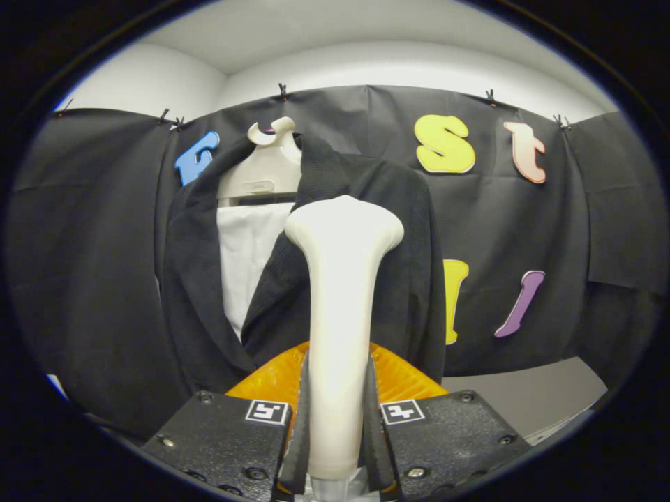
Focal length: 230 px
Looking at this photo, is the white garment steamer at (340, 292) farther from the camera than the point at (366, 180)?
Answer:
No.
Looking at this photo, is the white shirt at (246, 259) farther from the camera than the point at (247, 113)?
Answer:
No.
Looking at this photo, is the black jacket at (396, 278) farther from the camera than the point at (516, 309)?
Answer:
No.
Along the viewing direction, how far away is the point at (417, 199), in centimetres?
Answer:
Relative to the camera, the point at (417, 199) sits at a depth of 23.0 centimetres.
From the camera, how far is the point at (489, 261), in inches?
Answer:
The z-distance from the camera to the point at (489, 261) is 22.3 inches.
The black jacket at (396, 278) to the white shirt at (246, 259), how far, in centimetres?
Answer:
From the black jacket at (396, 278) to the white shirt at (246, 259) it is 16.1 centimetres.
